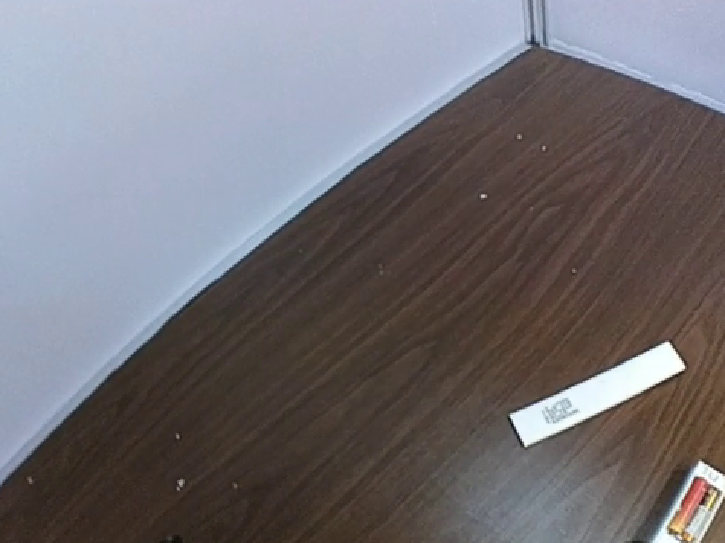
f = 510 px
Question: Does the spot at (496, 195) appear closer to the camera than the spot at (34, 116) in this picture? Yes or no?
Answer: no

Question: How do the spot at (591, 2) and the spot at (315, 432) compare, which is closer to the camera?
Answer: That's the spot at (315, 432).

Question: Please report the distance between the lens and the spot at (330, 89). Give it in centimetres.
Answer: About 58.2 cm.

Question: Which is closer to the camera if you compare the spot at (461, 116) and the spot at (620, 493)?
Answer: The spot at (620, 493) is in front.

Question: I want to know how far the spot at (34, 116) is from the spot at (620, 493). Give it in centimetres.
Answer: Around 57.1 cm, point to point.

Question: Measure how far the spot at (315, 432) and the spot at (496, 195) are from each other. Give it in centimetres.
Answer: Best guess: 30.6 cm.

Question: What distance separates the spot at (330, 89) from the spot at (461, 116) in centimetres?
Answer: My estimate is 17.7 cm.

